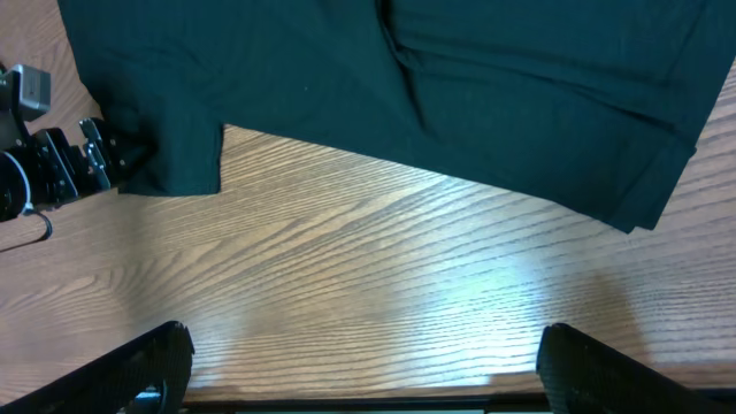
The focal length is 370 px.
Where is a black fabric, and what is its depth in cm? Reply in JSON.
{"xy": [541, 98], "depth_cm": 27.1}
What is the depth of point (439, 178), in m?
0.31
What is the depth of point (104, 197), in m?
0.48
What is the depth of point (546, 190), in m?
0.28
